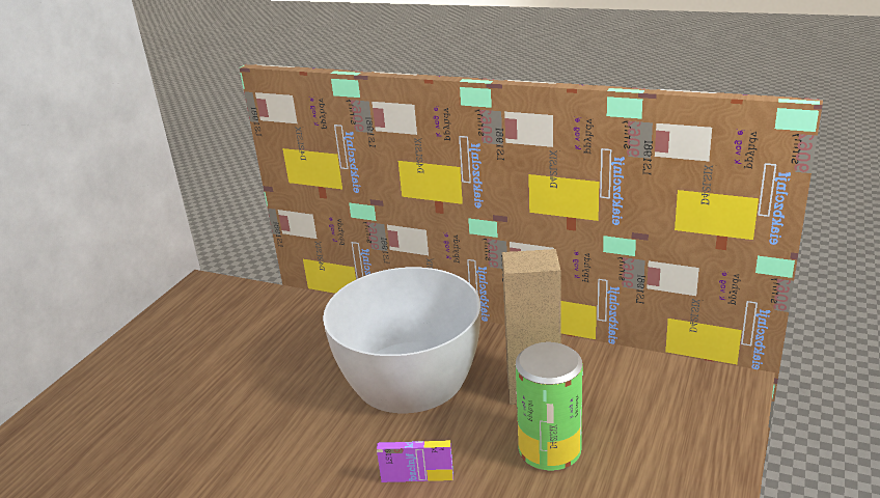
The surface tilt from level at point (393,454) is 90°.
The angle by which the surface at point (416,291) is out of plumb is 9°.
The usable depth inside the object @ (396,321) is 10cm.
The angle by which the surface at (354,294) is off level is 86°.
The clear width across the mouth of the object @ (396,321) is 18cm.
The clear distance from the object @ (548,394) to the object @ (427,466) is 7cm.
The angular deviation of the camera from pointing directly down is 60°.
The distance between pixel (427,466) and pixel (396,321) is 25cm.
